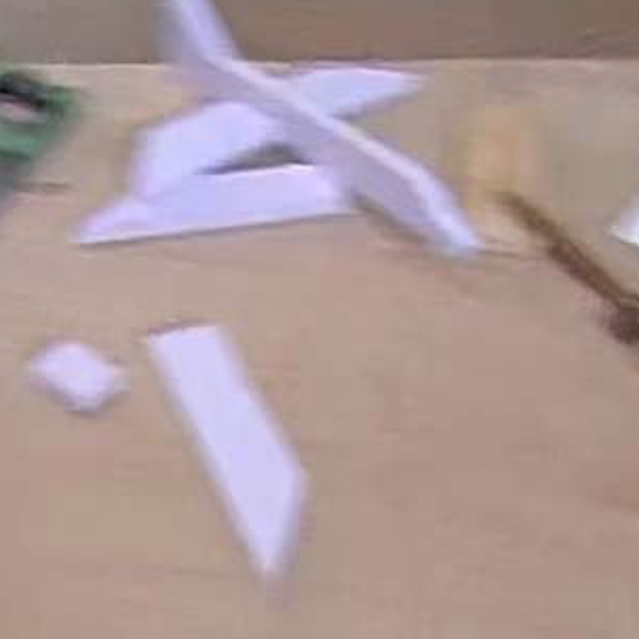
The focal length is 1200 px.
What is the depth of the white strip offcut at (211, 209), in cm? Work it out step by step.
Edge pixels: (75, 230), (348, 197)
Actual size ~ 26.6 cm
Size in the image = sqrt((348 - 75)**2 + (230 - 197)**2) = 275 px
Distance = focal length * actual size / size in the image = 1200 * 26.6 / 275 = 116.1 cm
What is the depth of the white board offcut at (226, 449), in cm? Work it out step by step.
Edge pixels: (165, 330), (284, 566)
Actual size ~ 20.8 cm
Size in the image = sqrt((284 - 165)**2 + (566 - 330)**2) = 264 px
Distance = focal length * actual size / size in the image = 1200 * 20.8 / 264 = 94.5 cm
